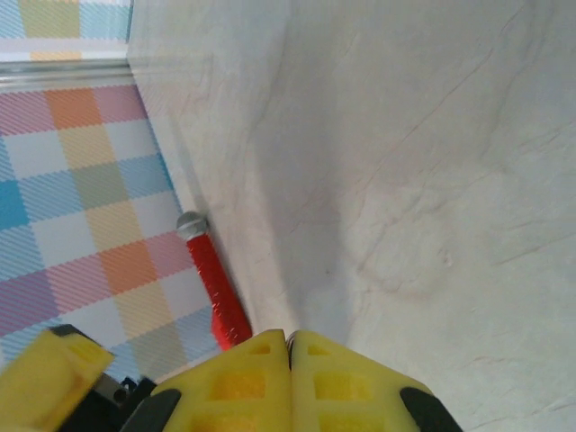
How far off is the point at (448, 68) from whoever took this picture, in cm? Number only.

20.5

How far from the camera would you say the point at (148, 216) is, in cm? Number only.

73.0

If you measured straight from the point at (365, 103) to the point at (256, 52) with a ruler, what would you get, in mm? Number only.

151

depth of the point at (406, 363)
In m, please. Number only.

0.300

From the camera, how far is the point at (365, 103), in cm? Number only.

26.0

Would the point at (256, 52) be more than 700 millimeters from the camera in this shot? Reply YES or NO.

NO

